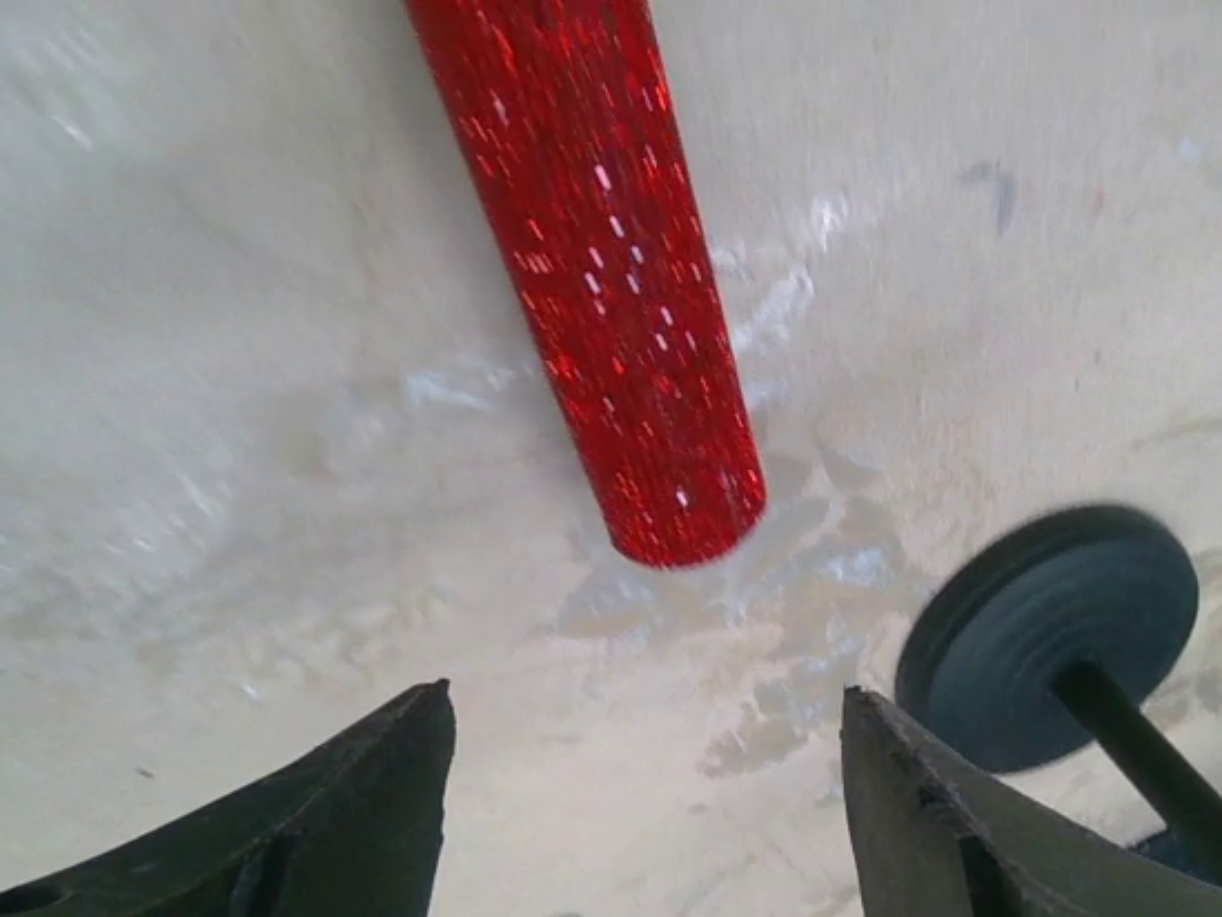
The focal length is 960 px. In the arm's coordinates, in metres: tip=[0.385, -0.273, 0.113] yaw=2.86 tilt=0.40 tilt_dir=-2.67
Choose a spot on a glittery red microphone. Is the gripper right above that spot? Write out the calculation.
Glittery red microphone: at (548, 67)
Spot straight below the gripper: (537, 429)
Gap right in the image ≈ 0.001 m
Gap up in the image ≈ 0.082 m
Image right, in the arm's axes = (cos(yaw), sin(yaw)) = (cos(2.86), sin(2.86)) = (-0.961, 0.278)
Image up, in the arm's axes = (-sin(yaw), cos(yaw)) = (-0.278, -0.961)
Move = gap right × image right + gap up × image up = 0.001 × (-0.961, 0.278) + 0.082 × (-0.278, -0.961) = (-0.024, -0.079) m
Goal = tip + move = (0.385, -0.273) + (-0.024, -0.079) = (0.361, -0.352) m
Length of the move = √((-0.024)² + (-0.079)²) = 0.083 m
Lined up (within 0.02 m)? 0.083 ≥ 0.02, so no
